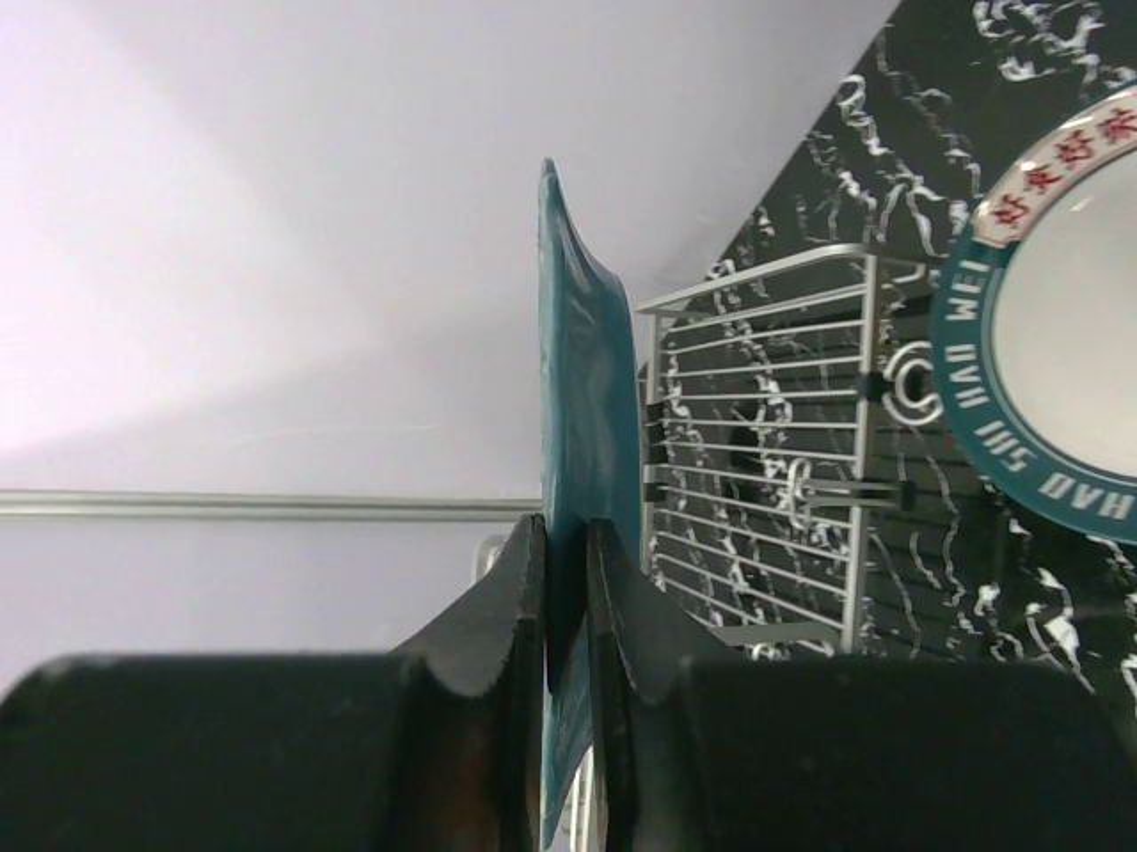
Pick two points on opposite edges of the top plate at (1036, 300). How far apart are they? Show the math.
Actual size ≈ 17.5 cm
Edges: (1033, 144), (1033, 510)
Size in the image = 510 - 144 = 366 px
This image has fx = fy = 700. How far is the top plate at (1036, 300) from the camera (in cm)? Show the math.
Depth = focal length × actual size / size in the image = 700 × 17.5 / 366 = 33.5 cm
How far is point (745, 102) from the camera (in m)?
0.581
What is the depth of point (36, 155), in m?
0.520
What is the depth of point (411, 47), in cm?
49.4
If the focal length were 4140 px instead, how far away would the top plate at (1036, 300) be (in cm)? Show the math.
Depth = focal length × actual size / size in the image = 4140 × 17.5 / 366 = 198.0 cm
